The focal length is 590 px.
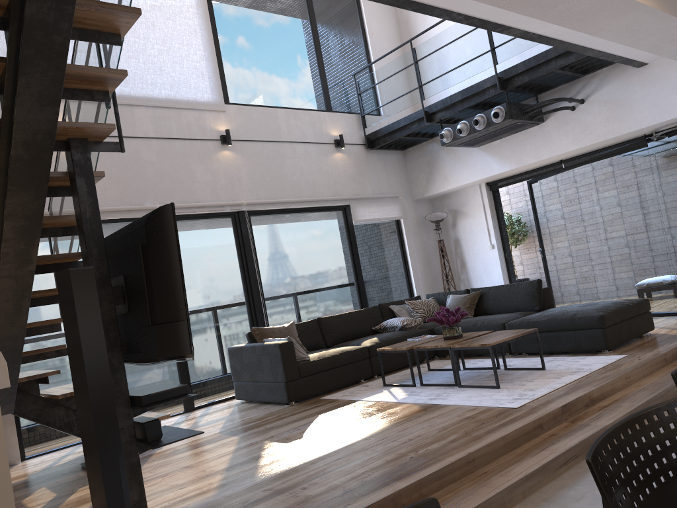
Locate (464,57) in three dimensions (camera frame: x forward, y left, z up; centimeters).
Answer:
(676, -145, 237)

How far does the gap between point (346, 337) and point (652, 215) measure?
3812 millimetres

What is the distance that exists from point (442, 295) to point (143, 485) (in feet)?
16.4

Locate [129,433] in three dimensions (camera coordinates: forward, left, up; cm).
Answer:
(307, 109, -89)

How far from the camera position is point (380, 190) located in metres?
8.18

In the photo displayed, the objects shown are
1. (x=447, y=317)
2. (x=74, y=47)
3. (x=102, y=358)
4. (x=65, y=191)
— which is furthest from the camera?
(x=447, y=317)

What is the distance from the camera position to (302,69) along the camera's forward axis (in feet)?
25.2

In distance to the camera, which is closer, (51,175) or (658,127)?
(51,175)

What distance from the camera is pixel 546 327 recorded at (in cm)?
551

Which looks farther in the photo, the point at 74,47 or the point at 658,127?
the point at 658,127

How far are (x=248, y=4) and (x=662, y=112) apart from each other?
4.90 meters

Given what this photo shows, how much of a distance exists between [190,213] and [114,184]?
849 mm

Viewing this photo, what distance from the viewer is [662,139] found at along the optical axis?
6.51 m

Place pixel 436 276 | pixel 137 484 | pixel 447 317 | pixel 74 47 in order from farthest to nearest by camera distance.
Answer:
1. pixel 436 276
2. pixel 447 317
3. pixel 74 47
4. pixel 137 484

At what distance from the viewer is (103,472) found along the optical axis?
2.02m

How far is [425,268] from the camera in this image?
28.0 feet

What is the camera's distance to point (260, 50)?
730 cm

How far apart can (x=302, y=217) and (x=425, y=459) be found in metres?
4.64

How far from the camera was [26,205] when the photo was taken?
9.56 ft

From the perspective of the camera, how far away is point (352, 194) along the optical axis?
7836 mm

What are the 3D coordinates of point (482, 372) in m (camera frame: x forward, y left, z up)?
(5.27, -1.30, -0.98)

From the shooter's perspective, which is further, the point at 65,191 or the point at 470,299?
the point at 470,299

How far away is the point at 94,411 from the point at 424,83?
6.15 m
